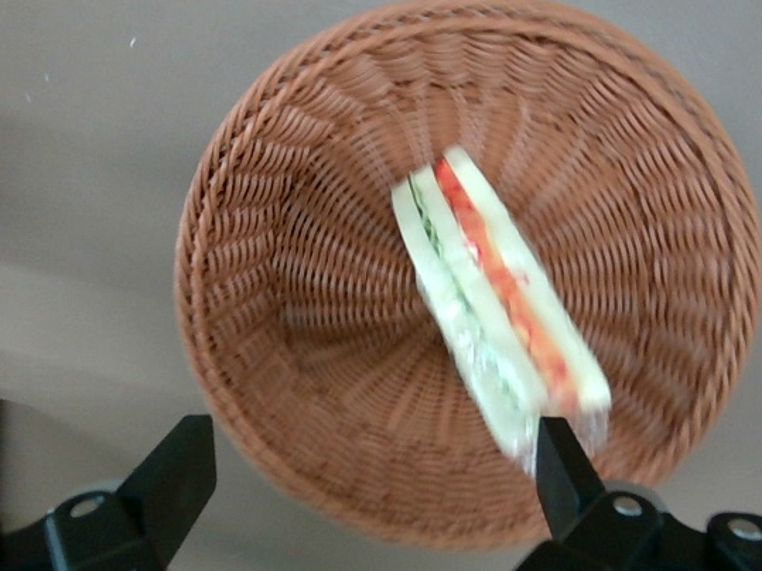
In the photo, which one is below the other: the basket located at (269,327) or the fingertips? The fingertips appear below the basket located at (269,327) in the photo.
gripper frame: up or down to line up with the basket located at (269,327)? Shift down.
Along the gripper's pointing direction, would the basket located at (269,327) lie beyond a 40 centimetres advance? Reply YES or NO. NO
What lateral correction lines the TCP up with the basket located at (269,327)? Looks like 7.6 centimetres to the left.
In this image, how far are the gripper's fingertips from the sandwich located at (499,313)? Around 8.7 centimetres to the sandwich located at (499,313).
